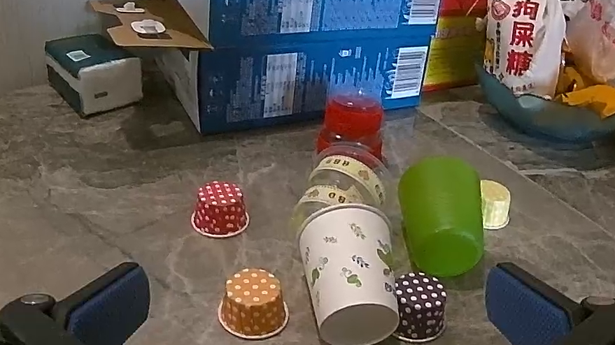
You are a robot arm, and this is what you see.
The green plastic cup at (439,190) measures 6 cm across.
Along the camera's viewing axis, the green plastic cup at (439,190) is 41 cm out.
